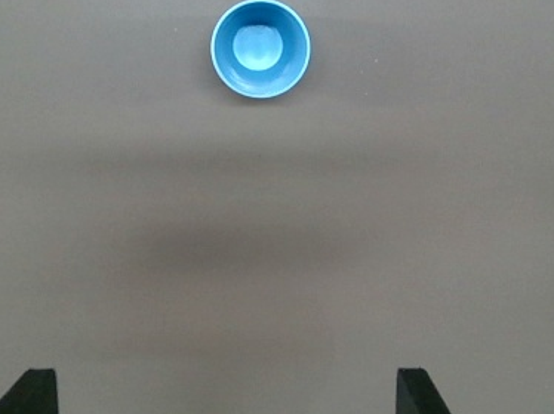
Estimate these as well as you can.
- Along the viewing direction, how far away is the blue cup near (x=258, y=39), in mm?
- 559 mm or so.
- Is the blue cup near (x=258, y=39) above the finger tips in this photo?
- Yes.
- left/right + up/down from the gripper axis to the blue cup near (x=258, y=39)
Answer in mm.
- Shift 3 mm right and 149 mm up.
